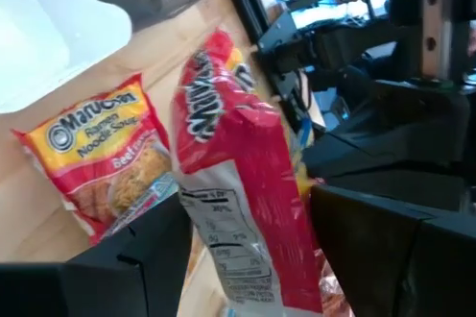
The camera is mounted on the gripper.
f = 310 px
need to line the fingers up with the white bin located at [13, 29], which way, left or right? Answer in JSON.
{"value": "left"}
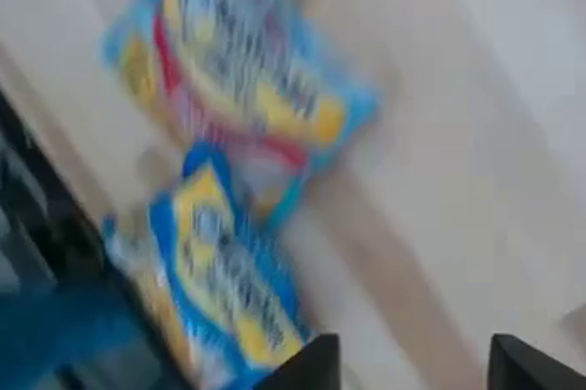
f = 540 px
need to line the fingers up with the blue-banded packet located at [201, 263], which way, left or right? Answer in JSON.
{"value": "left"}
